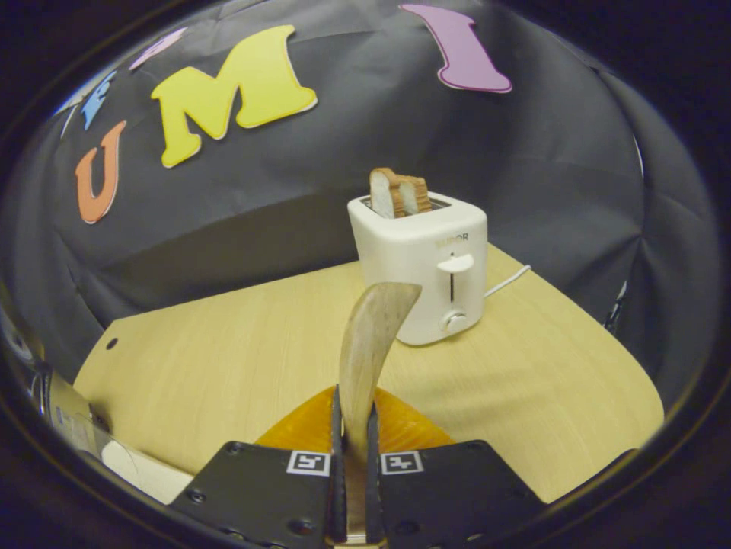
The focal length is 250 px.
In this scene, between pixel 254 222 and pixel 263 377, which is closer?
pixel 263 377

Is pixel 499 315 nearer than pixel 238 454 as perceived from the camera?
No

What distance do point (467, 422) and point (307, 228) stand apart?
17.07 inches

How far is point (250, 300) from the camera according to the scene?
1.541 feet

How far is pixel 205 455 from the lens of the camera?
0.160m

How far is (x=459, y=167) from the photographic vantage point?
40.5cm

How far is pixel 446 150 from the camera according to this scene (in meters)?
0.382

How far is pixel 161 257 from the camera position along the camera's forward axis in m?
0.466

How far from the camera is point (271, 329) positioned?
371mm

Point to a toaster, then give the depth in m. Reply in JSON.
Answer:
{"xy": [426, 267], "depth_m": 0.236}

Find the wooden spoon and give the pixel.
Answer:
[369,335]

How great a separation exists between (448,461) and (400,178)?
316 mm

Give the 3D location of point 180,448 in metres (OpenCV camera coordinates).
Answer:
(-0.220, 0.232, 0.161)

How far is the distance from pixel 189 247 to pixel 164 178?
19.5 centimetres

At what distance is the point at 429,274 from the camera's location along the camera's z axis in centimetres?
24.0

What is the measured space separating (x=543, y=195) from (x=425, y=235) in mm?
400

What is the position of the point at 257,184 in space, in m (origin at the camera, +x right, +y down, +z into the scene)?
(-0.190, -0.192, 0.402)

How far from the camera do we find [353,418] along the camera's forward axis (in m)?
0.092

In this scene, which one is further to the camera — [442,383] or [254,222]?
[254,222]
